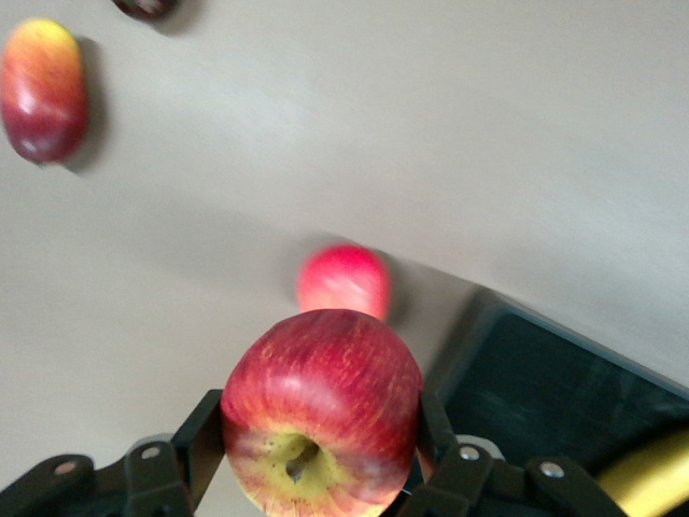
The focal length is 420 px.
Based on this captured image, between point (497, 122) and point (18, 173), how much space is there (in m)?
0.464

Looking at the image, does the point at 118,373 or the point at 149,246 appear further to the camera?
the point at 118,373

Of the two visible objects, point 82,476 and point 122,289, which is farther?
point 122,289

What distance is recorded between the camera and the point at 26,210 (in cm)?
42.5

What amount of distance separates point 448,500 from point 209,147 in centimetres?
36.7

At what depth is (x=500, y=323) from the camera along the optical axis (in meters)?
0.372

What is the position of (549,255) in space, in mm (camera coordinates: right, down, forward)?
(173, -6, 356)

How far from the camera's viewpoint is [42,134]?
1.168 ft

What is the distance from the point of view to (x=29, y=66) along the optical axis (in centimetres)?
34.2

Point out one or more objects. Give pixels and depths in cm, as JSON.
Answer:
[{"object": "red apple", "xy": [321, 405], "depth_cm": 12.1}]

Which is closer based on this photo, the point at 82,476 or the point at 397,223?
the point at 82,476

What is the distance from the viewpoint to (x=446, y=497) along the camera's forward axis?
0.088 metres

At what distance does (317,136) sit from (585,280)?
0.865 ft

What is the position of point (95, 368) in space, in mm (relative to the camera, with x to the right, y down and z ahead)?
(-273, 114, 447)

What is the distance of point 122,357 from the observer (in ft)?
1.441

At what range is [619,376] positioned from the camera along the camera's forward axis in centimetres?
36.4

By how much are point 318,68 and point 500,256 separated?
0.743ft

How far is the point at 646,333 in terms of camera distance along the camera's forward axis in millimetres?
356
